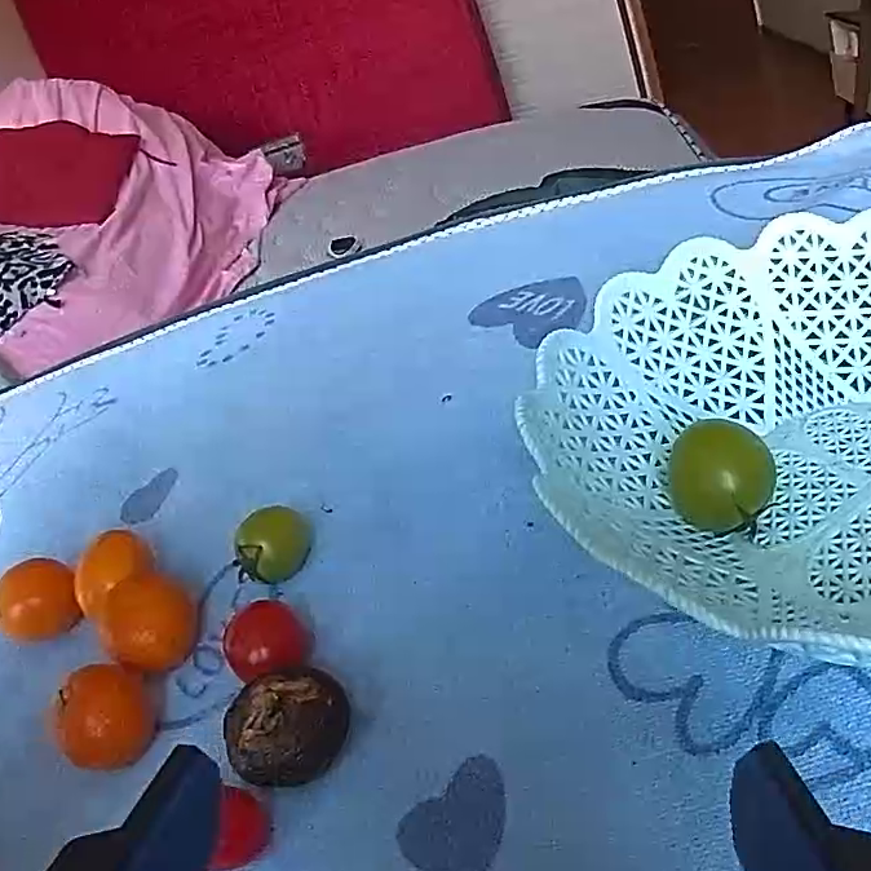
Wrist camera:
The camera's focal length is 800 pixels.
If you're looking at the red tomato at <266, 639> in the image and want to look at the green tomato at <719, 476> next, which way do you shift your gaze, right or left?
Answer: right
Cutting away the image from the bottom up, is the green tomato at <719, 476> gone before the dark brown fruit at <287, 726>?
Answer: no
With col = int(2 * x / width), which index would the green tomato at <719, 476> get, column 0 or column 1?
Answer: column 1
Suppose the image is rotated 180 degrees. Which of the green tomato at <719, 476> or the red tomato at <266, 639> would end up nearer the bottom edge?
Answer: the green tomato
